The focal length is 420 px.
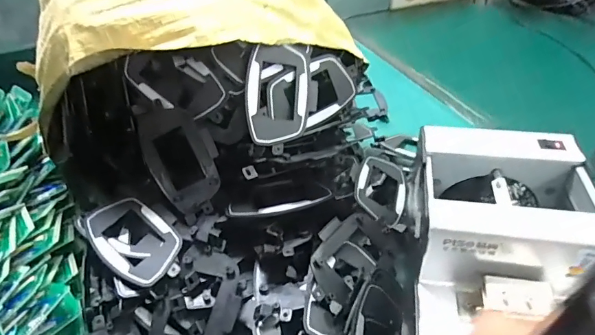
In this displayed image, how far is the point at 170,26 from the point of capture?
36.9cm

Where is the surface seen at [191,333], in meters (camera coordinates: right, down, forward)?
(-0.087, 0.137, 0.344)

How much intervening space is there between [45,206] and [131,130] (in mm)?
160

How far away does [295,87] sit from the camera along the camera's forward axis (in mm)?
406

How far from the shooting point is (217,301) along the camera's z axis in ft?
1.160

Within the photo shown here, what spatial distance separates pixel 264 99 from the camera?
1.321 feet

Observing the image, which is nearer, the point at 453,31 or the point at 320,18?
the point at 320,18

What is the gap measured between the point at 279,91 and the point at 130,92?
140mm

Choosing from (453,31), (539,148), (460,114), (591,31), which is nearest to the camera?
(539,148)

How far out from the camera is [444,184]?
368 millimetres

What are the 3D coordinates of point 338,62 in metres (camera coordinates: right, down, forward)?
(0.042, -0.107, 0.428)

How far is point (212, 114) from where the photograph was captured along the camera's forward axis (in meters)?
0.401

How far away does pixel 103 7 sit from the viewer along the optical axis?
1.224ft

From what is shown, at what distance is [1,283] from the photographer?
0.351 meters

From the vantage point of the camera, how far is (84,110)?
41.7cm

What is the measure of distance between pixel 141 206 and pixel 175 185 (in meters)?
0.040

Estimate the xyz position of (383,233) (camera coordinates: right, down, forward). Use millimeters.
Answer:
(85, 64, 412)

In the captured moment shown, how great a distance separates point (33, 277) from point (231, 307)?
0.579 feet

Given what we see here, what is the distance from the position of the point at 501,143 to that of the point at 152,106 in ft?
1.027

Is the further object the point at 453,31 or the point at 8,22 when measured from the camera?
the point at 453,31

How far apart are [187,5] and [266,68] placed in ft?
0.298

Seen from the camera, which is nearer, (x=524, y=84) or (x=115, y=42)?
(x=115, y=42)

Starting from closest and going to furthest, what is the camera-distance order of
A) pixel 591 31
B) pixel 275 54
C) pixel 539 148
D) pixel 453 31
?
pixel 539 148 < pixel 275 54 < pixel 591 31 < pixel 453 31
